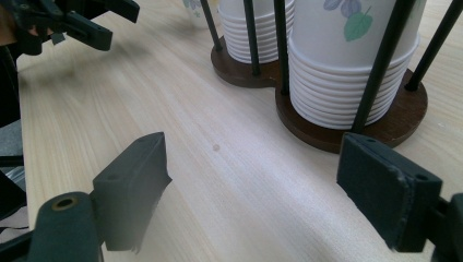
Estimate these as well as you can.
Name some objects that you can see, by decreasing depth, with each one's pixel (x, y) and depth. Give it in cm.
white paper cup: [245, 59], 22.9 cm
white paper cup: [238, 50], 22.4 cm
white paper cup: [269, 45], 21.2 cm
white paper cup: [269, 40], 20.9 cm
white paper cup: [230, 24], 20.7 cm
white paper cup: [259, 31], 20.0 cm
white paper cup: [310, 115], 16.9 cm
brown wooden cup holder: [407, 109], 16.4 cm
white paper cup: [311, 109], 16.3 cm
white paper cup: [308, 92], 15.6 cm
white paper cup: [296, 51], 14.8 cm
white paper cup: [348, 108], 14.7 cm
white paper cup: [351, 87], 13.5 cm
white paper cup: [392, 73], 13.1 cm
white paper cup: [349, 34], 11.6 cm

